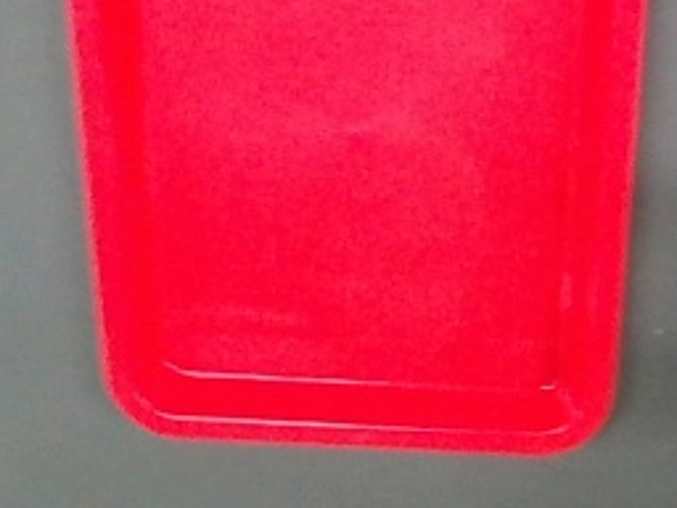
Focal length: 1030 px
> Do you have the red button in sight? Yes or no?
No
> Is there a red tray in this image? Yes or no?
Yes
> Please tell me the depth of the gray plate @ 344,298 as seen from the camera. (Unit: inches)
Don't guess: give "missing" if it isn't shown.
missing
